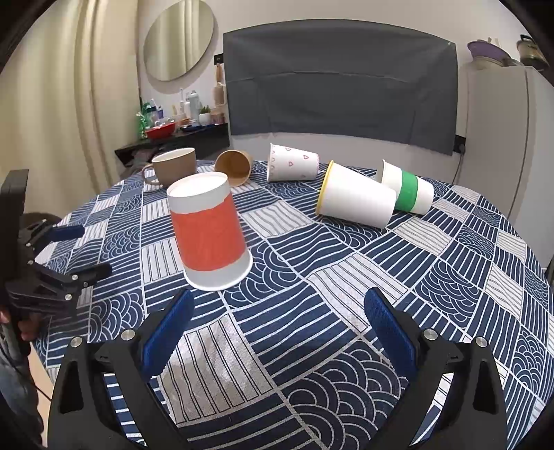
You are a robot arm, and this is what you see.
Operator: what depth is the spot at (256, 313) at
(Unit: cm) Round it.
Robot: 16 centimeters.
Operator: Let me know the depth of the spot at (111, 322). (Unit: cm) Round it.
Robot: 14 centimeters.
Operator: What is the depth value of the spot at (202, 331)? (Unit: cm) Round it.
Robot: 15 centimeters.
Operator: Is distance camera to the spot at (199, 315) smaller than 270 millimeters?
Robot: Yes.
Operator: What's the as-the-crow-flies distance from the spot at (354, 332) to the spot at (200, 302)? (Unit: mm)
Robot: 131 millimeters.
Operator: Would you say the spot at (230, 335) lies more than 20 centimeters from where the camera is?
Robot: No.
